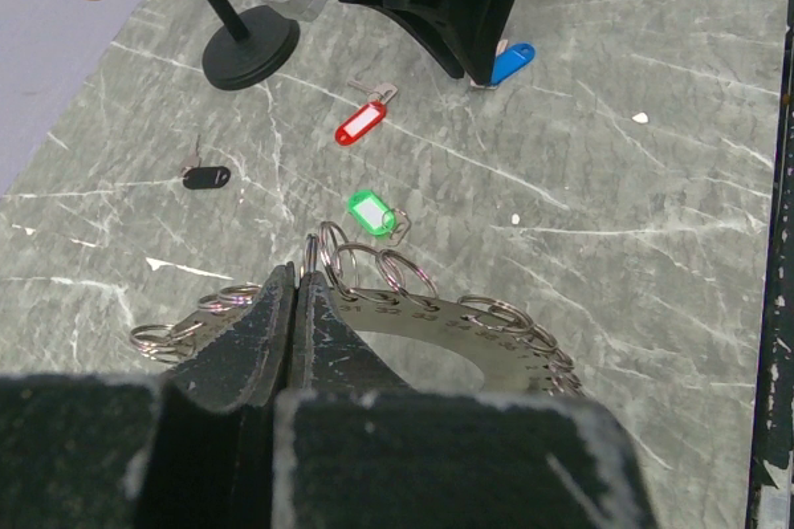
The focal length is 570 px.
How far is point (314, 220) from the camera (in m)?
0.444
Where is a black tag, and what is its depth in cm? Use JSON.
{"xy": [204, 176], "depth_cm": 52.0}
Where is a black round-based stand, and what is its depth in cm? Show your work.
Pixel: (243, 61)
Edge pixels: (207, 79), (290, 20)
Size in pixels = sqrt((290 - 207)**2 + (79 - 20)**2) = 102 px
Real size ~ 10.4 cm
Depth = focal length * real size / size in pixels = 570 * 10.4 / 102 = 58.1 cm
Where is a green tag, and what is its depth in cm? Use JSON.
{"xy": [371, 214], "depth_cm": 41.9}
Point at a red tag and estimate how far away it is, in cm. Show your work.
Pixel: (367, 117)
Edge pixels: (337, 142), (382, 105)
Size in pixels = sqrt((382 - 337)**2 + (142 - 105)**2) = 58 px
Real size ~ 4.8 cm
Depth = focal length * real size / size in pixels = 570 * 4.8 / 58 = 47.2 cm
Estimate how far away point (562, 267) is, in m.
0.343
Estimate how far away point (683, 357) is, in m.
0.293
